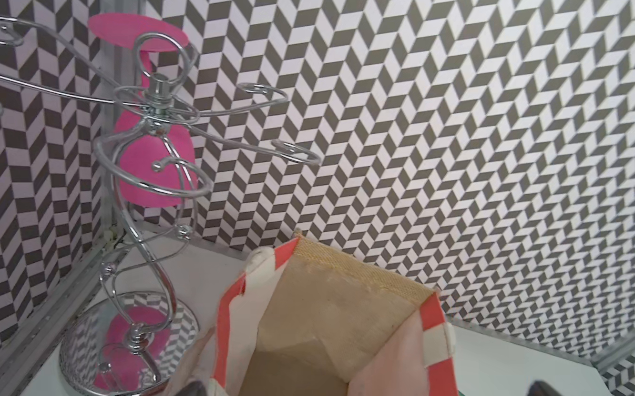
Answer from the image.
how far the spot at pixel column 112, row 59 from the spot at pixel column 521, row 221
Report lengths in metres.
Approximately 0.659 metres.
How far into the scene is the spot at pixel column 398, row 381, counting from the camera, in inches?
Approximately 14.1 inches.
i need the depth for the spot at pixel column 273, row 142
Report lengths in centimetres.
Approximately 49.7 centimetres.
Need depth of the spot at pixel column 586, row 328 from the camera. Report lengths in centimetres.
Approximately 69.4 centimetres.
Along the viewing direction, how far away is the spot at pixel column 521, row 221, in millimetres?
Approximately 545 millimetres.
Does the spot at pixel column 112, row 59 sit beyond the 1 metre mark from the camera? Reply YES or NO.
NO.
